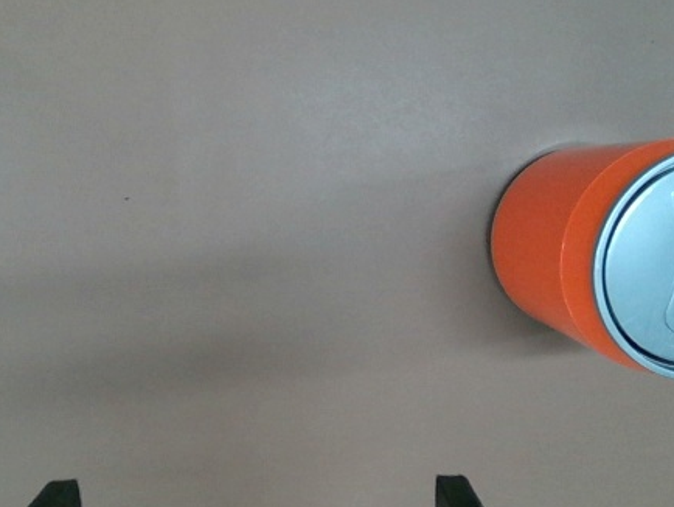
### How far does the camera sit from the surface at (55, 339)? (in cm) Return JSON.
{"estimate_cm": 61.1}

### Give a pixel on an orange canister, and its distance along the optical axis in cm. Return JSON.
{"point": [645, 260], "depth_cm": 42.8}

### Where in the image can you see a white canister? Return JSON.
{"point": null}

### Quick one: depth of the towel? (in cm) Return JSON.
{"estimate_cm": null}

